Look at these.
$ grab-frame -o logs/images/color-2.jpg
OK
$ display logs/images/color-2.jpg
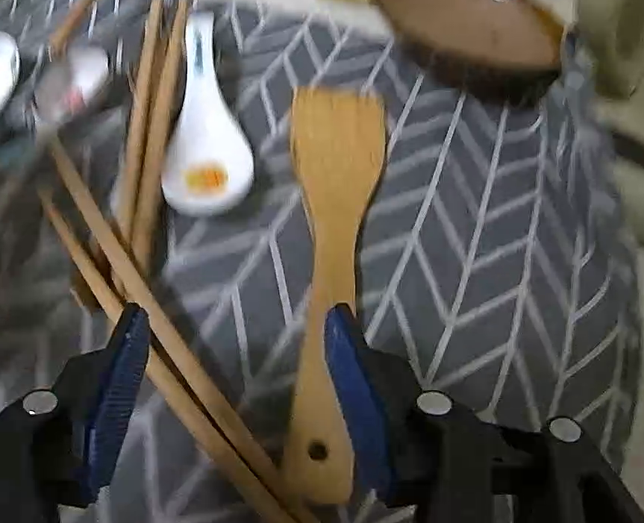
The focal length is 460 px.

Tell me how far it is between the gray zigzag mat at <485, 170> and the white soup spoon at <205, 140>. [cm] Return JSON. {"estimate_cm": 14.1}
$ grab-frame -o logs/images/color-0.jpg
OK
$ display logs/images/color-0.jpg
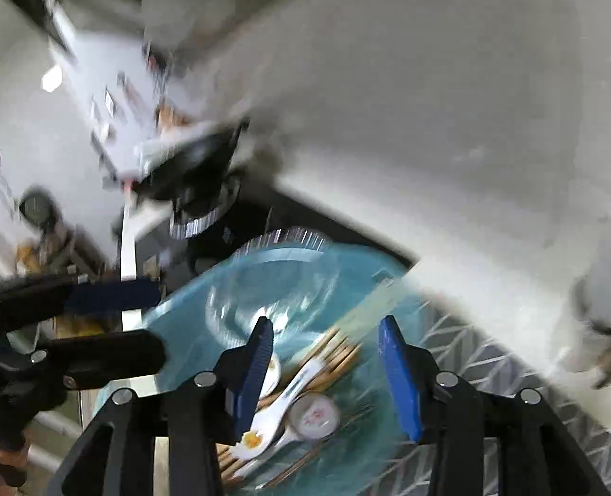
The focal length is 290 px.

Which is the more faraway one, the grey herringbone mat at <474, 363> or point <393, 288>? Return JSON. {"estimate": "point <393, 288>"}
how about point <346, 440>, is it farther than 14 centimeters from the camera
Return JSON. {"estimate": true}
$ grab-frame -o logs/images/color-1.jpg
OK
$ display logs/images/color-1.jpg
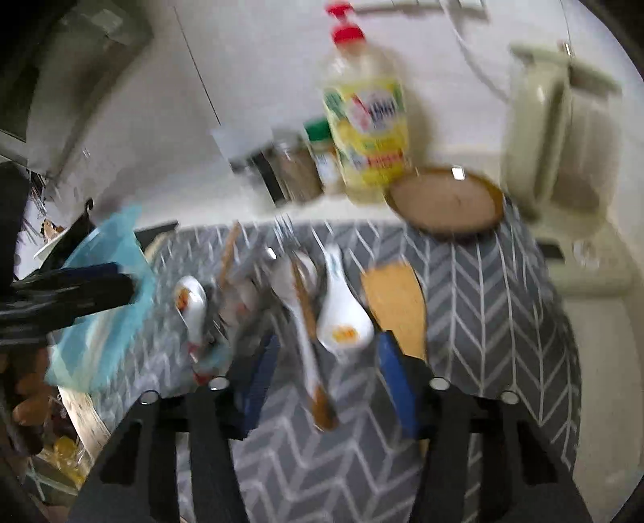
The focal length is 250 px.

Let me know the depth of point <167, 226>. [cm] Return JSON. {"estimate_cm": 47.1}
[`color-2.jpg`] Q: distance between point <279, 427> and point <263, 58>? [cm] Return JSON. {"estimate_cm": 20.8}
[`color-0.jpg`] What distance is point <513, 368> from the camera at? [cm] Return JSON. {"estimate_cm": 21.7}
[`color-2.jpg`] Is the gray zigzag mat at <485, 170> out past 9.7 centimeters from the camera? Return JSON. {"estimate": true}
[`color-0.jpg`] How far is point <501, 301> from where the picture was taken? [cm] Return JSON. {"estimate_cm": 28.2}
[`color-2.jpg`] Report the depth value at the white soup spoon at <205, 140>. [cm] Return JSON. {"estimate_cm": 20.5}
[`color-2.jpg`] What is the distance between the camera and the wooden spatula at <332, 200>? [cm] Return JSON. {"estimate_cm": 20.1}
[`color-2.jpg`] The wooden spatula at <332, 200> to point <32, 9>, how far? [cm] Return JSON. {"estimate_cm": 31.6}
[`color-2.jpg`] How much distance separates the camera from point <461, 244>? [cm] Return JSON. {"estimate_cm": 19.8}
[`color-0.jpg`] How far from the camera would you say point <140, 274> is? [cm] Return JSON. {"estimate_cm": 62.1}
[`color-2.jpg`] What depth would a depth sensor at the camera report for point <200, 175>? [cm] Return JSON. {"estimate_cm": 19.7}
